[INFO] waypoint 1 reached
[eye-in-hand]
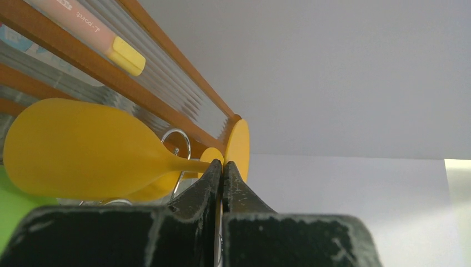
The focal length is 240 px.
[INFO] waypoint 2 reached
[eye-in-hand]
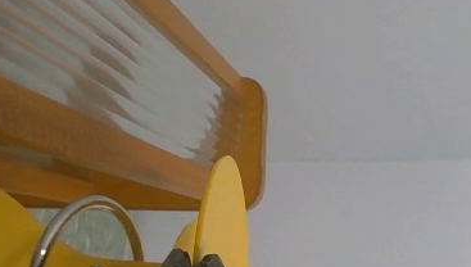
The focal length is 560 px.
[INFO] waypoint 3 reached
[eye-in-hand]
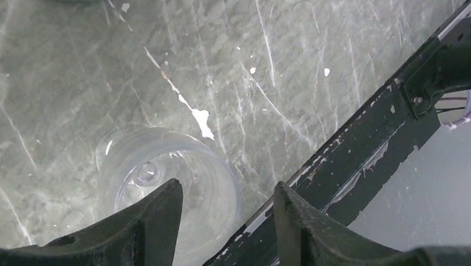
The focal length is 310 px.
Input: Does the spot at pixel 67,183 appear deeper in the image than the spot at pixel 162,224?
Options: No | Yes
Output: Yes
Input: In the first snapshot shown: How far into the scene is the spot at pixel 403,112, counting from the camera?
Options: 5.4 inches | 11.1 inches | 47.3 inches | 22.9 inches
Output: 22.9 inches
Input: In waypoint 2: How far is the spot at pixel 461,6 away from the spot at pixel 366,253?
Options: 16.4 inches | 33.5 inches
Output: 16.4 inches
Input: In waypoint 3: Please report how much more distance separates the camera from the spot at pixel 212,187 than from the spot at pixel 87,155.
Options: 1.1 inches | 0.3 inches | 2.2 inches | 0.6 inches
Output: 2.2 inches
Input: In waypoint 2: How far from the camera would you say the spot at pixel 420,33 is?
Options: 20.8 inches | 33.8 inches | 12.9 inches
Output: 20.8 inches
